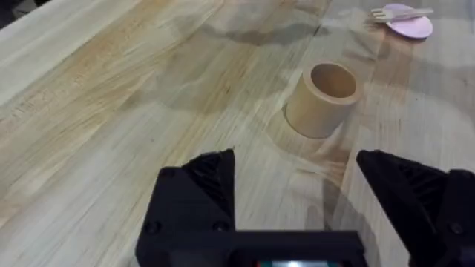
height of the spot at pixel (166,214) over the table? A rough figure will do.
Approx. 0.15 meters.
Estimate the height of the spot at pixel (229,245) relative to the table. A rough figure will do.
Approx. 0.16 meters.
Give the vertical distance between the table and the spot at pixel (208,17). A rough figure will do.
Approx. 0.00 meters.
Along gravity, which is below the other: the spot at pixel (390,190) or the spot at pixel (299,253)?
The spot at pixel (390,190).
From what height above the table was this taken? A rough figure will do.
Approx. 0.23 meters.
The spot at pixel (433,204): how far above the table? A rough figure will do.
Approx. 0.13 meters.
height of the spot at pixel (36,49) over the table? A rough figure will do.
Approx. 0.00 meters.
